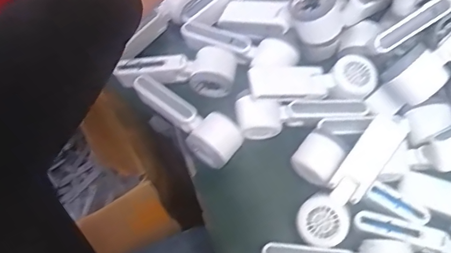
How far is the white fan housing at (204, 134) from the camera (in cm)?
58.0
